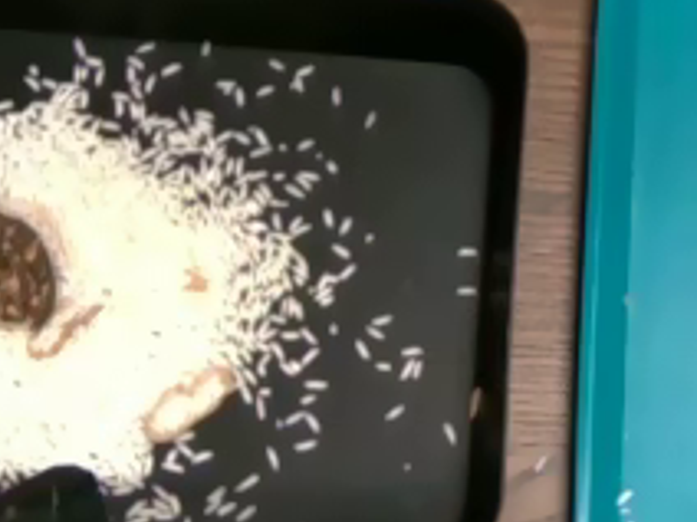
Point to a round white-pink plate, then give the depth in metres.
No round white-pink plate visible.
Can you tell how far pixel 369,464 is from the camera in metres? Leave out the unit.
0.351
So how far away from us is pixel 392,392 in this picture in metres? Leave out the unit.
0.356
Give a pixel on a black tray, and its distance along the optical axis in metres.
435,510, 0.345 m
